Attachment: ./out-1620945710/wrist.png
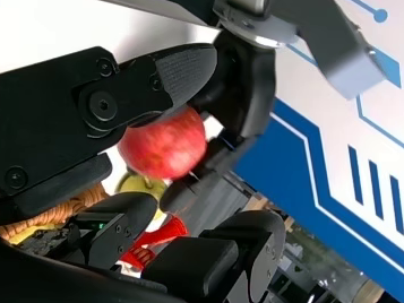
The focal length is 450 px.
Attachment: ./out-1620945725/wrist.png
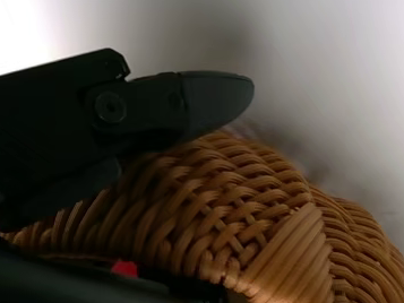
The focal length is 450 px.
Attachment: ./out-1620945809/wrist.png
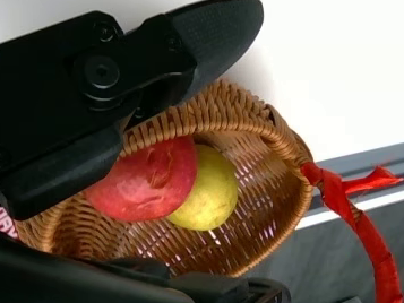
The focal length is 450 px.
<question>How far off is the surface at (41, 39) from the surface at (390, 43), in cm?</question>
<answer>The surface at (390, 43) and the surface at (41, 39) sit about 35 cm from each other.</answer>
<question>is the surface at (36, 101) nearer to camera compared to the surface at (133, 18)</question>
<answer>Yes.</answer>
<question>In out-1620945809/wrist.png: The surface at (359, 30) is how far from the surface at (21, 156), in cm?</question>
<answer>A straight line from the surface at (21, 156) to the surface at (359, 30) would be 33 cm long.</answer>
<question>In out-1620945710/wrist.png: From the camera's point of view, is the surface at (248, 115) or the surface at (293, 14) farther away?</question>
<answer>Comparing how far the surface at (293, 14) and the surface at (248, 115) are from the camera, the farther is the surface at (248, 115).</answer>
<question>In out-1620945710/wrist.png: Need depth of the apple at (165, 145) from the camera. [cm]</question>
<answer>By my estimate, the apple at (165, 145) is 39 cm from the camera.</answer>
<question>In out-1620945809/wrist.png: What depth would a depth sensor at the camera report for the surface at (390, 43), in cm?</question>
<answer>Along the camera's viewing axis, the surface at (390, 43) is 38 cm out.</answer>
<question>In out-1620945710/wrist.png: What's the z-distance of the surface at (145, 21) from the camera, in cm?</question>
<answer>In camera coordinates, the surface at (145, 21) has a depth of 35 cm.</answer>
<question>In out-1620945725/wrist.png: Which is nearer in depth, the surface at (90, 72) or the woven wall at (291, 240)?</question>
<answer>Between the woven wall at (291, 240) and the surface at (90, 72), the nearer to the camera turns out to be the surface at (90, 72).</answer>
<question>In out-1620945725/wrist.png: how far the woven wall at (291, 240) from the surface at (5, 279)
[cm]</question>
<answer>Measured in 3D, the distance from the woven wall at (291, 240) to the surface at (5, 279) is 8 cm.</answer>
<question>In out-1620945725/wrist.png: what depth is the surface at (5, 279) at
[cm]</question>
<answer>Seen from the camera, the surface at (5, 279) lies at a depth of 6 cm.</answer>
